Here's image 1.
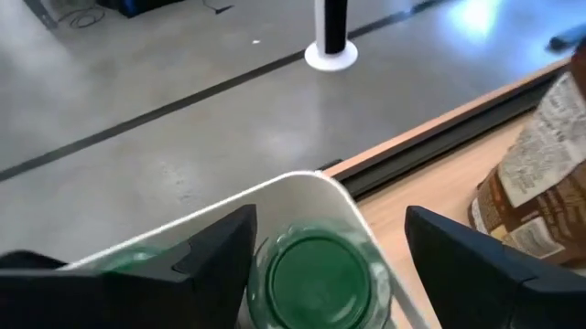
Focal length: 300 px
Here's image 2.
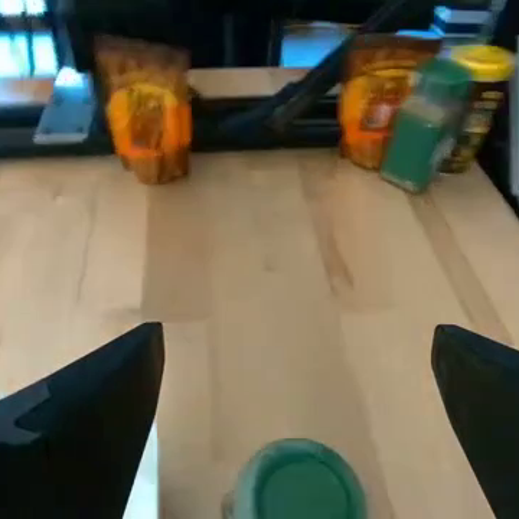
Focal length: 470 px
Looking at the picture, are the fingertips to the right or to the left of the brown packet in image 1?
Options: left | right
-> left
